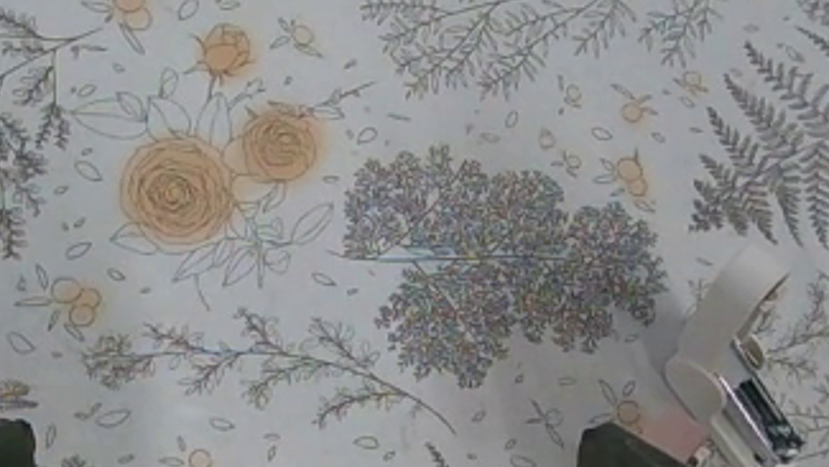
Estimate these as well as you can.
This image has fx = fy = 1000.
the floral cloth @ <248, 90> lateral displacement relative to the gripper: 23 millimetres left
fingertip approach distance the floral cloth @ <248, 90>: 210 millimetres
